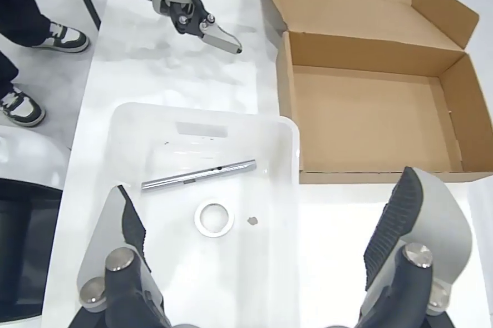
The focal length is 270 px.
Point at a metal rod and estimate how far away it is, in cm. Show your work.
Pixel: (198, 175)
Endpoints: (141, 187), (256, 163)
Size in the image = √((256 − 141)² + (187 − 163)²) = 117 px
True size ≈ 14.7 cm
Distance = focal length × true size ÷ size in the image = 270 × 14.7 ÷ 117 = 33.9 cm
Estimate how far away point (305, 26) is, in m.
0.396
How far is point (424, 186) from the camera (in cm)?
8.7
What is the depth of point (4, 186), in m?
0.524
